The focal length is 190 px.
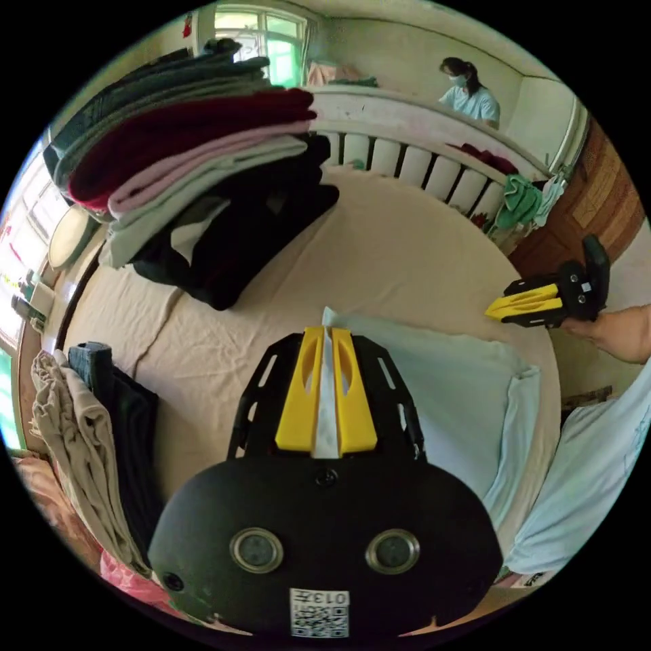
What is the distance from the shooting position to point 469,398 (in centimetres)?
21.0

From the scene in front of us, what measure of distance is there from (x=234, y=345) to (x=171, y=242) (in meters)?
0.147

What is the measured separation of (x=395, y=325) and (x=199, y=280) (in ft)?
0.836

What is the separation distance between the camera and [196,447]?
184 mm

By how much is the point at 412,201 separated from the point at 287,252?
0.326 m

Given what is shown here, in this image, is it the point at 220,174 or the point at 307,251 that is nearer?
the point at 220,174

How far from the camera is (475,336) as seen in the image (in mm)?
244

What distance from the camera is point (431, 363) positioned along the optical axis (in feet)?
0.740

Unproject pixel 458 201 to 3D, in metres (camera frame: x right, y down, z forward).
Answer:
(0.566, -0.562, 0.594)

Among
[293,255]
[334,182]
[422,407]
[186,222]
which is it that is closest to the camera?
[186,222]

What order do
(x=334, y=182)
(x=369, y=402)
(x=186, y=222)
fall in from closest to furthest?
(x=369, y=402) < (x=186, y=222) < (x=334, y=182)

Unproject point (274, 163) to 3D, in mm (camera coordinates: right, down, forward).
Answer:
(-70, -222, 188)

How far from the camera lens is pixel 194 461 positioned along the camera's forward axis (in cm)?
17.8

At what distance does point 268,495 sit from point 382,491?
3.2 centimetres

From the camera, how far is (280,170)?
0.205 m

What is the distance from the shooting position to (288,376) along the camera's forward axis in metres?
0.086

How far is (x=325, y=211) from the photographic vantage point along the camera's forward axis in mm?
331

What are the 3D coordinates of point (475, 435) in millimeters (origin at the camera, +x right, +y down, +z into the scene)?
(202, 143, 192)

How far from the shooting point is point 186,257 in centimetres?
14.3

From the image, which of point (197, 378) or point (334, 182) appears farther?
point (334, 182)

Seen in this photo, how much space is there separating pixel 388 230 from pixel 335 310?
0.199m

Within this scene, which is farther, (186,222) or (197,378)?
(197,378)

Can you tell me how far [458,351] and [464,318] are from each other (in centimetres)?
6.6
